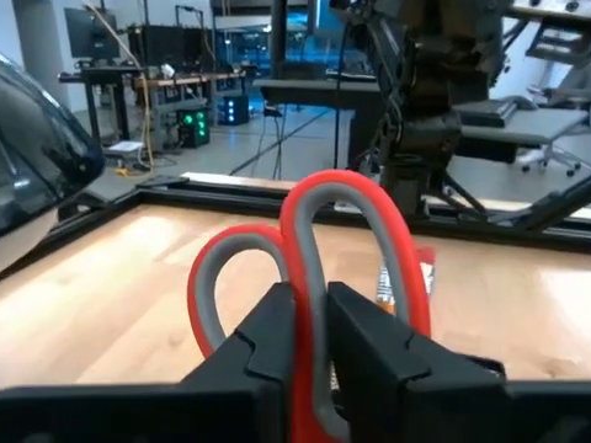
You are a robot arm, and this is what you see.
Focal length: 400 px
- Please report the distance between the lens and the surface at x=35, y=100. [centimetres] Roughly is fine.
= 13
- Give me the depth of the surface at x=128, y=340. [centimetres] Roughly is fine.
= 29
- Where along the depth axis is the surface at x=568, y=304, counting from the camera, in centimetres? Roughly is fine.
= 36
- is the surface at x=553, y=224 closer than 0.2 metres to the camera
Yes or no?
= no
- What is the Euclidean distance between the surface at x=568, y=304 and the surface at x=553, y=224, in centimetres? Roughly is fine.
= 13
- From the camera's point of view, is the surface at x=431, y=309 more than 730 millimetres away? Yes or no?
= no
